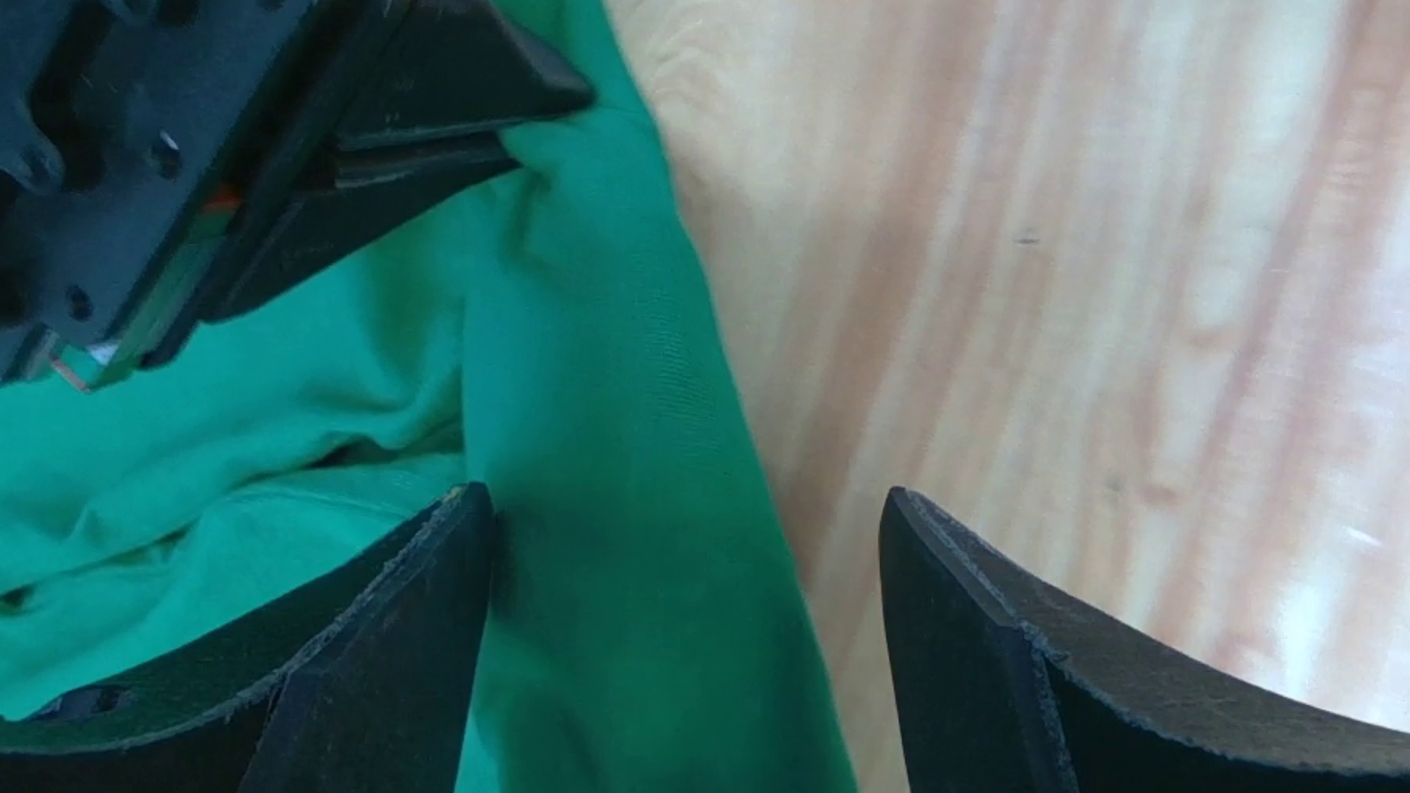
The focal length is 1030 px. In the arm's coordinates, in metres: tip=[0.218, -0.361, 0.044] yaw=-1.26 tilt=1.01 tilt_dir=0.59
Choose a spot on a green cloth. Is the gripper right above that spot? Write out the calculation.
Green cloth: at (498, 356)
Spot straight below the gripper: (739, 517)
Gap right in the image: about -0.043 m
Gap up in the image: about 0.027 m
Image right, in the arm's axes = (cos(yaw), sin(yaw)) = (cos(-1.26), sin(-1.26)) = (0.306, -0.952)
Image up, in the arm's axes = (-sin(yaw), cos(yaw)) = (0.952, 0.306)
Move = gap right * image right + gap up * image up = -0.043 * (0.306, -0.952) + 0.027 * (0.952, 0.306) = (0.013, 0.049) m
Goal = tip + move = (0.218, -0.361) + (0.013, 0.049) = (0.231, -0.312) m
Length of the move = sqrt(0.013^2 + 0.049^2) = 0.051 m
Lined up (within 0.02 m)? 0.051 >= 0.02, so no
